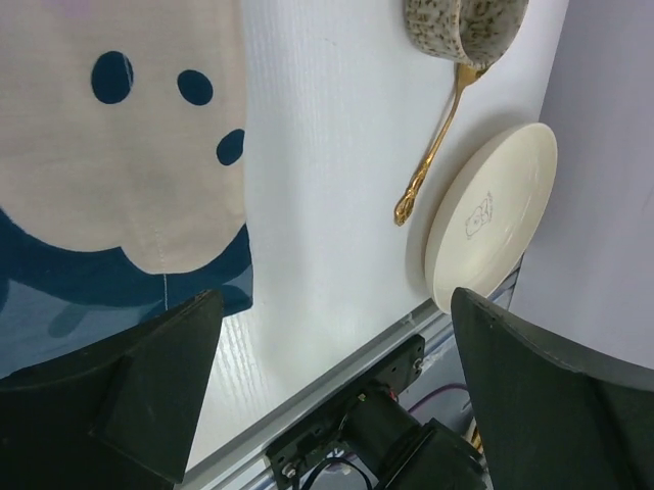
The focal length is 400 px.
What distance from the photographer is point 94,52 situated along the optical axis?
14.1 centimetres

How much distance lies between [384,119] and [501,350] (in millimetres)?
187

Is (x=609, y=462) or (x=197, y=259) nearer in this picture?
(x=609, y=462)

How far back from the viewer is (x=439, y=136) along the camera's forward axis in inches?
11.83

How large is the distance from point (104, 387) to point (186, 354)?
39 mm

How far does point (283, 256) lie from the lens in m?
0.25

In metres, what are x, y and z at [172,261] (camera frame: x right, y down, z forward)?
(-0.081, 0.008, 0.200)

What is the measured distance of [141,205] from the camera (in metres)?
0.18

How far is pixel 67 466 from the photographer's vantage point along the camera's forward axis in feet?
0.22

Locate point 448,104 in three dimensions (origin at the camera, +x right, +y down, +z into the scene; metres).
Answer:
(0.085, -0.104, 0.292)

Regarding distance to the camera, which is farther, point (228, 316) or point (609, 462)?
point (228, 316)

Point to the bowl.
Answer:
[465, 26]

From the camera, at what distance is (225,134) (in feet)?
0.62

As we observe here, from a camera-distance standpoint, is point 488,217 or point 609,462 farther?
point 488,217

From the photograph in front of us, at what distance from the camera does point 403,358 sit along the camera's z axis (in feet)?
1.36

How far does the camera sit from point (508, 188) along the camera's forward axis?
1.349 feet

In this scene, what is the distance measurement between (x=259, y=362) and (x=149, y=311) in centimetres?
10.2

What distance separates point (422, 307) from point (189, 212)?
0.30m
